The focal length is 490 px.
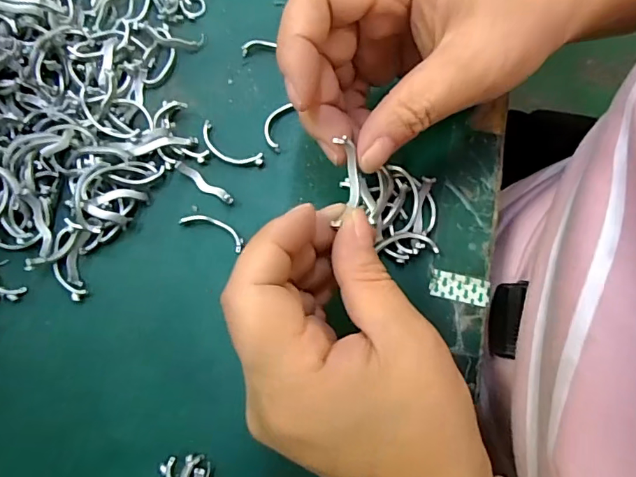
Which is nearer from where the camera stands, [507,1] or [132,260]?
[507,1]

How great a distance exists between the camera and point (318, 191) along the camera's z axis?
247mm

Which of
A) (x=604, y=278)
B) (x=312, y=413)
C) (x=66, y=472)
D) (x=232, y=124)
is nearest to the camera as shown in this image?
(x=312, y=413)

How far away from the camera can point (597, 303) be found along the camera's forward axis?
0.160 m

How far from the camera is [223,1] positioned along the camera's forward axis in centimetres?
27.0

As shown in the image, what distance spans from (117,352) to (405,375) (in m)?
0.141

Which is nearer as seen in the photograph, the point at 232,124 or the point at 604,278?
the point at 604,278

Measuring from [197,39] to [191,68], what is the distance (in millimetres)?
17

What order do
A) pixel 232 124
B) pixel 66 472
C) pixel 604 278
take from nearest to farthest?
pixel 604 278 < pixel 66 472 < pixel 232 124

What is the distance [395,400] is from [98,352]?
5.82 inches

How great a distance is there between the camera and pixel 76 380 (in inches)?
8.81

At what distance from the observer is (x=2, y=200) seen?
235 millimetres

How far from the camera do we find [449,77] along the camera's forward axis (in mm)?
179

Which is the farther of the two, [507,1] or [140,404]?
[140,404]

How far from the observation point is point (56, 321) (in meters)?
0.230

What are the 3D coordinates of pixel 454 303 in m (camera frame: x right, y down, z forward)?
(0.065, 0.031, 0.233)

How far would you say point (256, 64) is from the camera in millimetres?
261

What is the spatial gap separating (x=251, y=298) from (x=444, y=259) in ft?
0.397

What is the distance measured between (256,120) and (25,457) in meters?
0.188

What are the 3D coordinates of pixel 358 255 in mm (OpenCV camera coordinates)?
(15, 6, 179)

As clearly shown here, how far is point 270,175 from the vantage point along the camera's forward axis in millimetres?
248

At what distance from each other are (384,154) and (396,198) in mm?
48

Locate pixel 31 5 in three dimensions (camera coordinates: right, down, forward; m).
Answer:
(-0.146, -0.118, 0.250)
